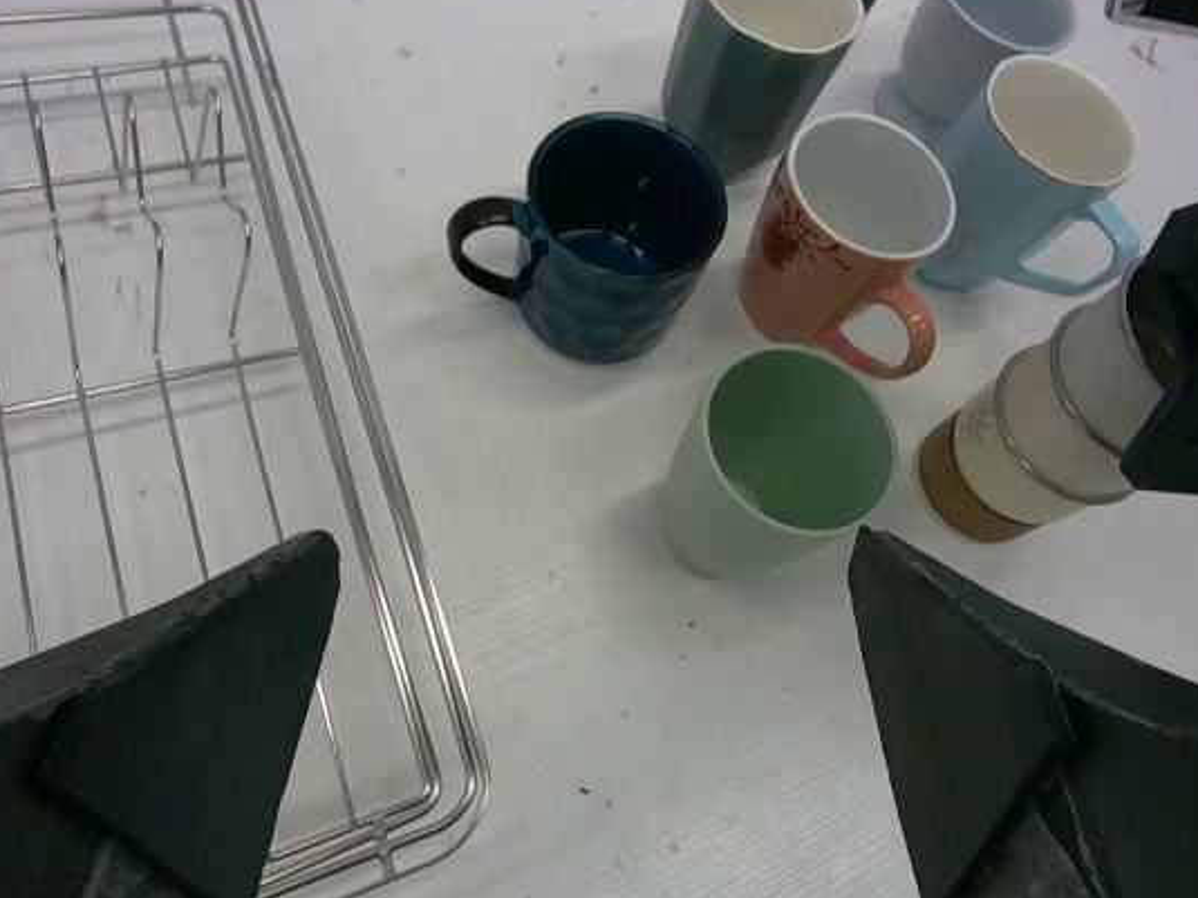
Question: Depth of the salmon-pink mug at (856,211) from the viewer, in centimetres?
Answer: 42.8

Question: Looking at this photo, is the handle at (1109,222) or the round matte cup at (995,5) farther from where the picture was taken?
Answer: round matte cup

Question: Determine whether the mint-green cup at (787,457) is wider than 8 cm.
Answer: yep

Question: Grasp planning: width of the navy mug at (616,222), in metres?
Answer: 0.087

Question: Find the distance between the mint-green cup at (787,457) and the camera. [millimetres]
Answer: 390

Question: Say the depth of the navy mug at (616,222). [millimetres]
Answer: 447

